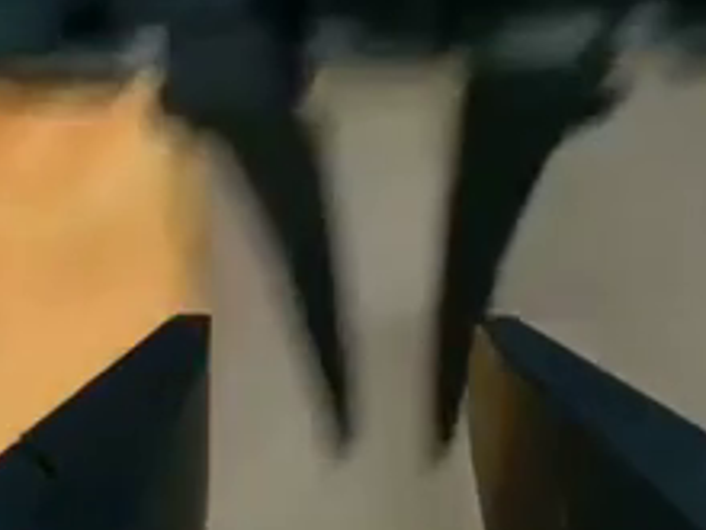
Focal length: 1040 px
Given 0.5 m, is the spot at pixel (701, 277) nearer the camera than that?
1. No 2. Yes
2
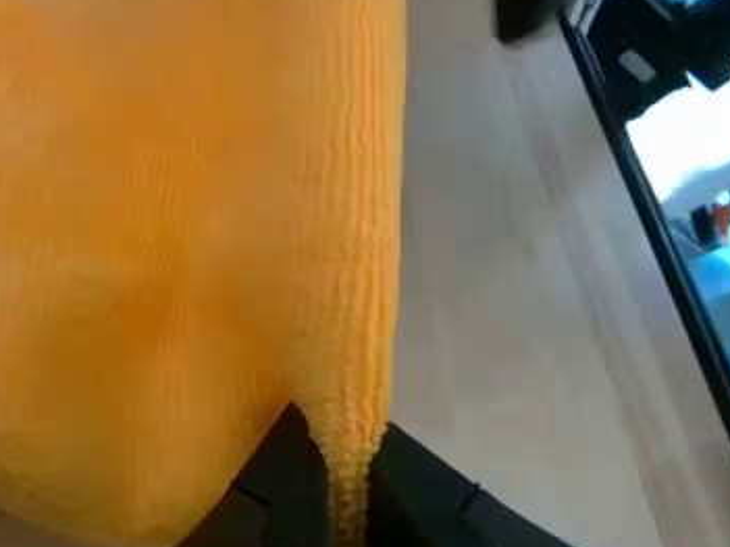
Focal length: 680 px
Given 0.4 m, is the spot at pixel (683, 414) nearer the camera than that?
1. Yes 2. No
1
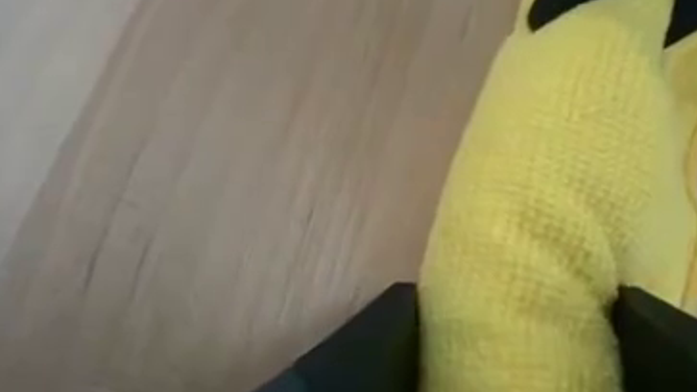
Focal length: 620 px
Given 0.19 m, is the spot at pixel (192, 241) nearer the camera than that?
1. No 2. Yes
2
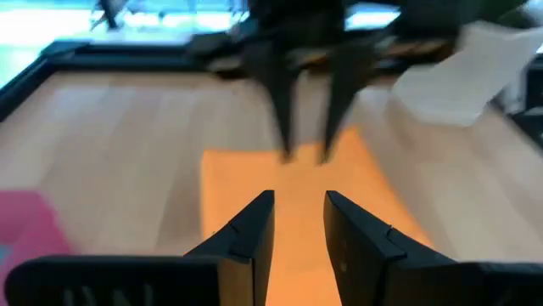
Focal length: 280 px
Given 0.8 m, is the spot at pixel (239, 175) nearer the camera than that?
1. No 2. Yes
2
